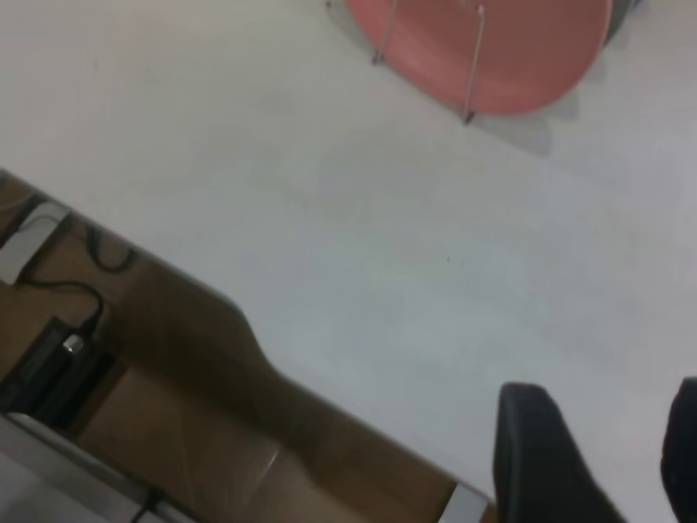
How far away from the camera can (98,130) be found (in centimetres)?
47.2

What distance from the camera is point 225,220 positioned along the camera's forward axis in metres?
0.45

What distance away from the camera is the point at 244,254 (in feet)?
1.45

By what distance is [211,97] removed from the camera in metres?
0.48

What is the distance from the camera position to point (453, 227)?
452 mm

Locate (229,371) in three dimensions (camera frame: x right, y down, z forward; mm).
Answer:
(-213, 195, 1243)

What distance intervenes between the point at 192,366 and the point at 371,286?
883 millimetres

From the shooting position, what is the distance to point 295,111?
0.48 metres

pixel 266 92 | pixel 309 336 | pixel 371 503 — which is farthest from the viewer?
pixel 371 503

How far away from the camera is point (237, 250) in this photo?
44.2 cm

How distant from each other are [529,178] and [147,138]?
27.1 cm

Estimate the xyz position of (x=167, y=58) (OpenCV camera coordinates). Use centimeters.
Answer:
(-13.0, -15.5, 49.5)

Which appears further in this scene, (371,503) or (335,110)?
(371,503)

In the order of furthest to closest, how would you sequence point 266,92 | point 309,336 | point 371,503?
point 371,503 > point 266,92 > point 309,336

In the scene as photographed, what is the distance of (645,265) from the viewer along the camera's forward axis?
0.45 meters

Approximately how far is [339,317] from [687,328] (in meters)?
0.23

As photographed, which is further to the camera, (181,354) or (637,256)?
(181,354)

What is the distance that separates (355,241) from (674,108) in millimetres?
260

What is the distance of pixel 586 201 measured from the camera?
463 millimetres

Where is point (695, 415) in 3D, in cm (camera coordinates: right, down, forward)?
(6.3, 2.7, 12.0)

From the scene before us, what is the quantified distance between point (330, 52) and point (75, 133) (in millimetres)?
193

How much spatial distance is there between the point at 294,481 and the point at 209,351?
286 millimetres

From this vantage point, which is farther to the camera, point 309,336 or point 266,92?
point 266,92
